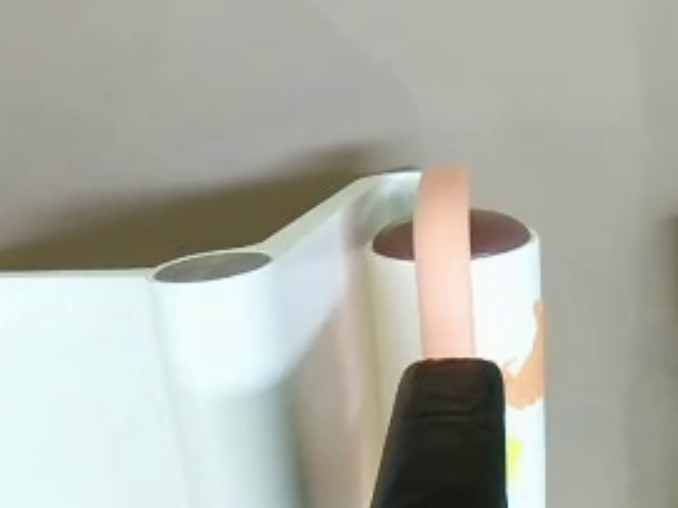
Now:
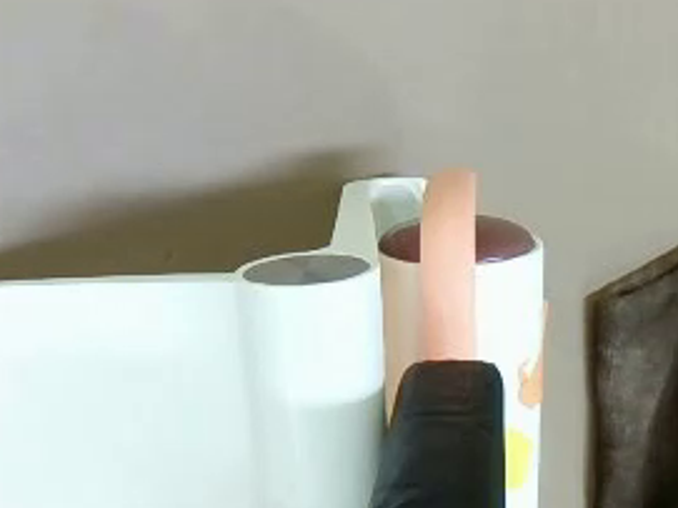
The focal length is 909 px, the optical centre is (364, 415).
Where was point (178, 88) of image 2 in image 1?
[182, 92]
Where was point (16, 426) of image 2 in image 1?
[13, 399]
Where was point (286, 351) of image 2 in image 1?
[180, 338]
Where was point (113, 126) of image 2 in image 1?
[119, 129]
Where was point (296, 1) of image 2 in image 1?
[300, 2]
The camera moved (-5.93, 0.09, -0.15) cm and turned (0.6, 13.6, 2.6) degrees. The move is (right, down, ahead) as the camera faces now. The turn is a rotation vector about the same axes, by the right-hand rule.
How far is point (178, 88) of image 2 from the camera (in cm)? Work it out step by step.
Same point in image 1: (182, 92)
Lens distortion: too large to triangulate
Depth by eye ~ 21.4 cm
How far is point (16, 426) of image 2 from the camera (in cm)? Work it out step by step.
Same point in image 1: (13, 399)
Lens distortion: too large to triangulate
Depth by eye ~ 19.1 cm
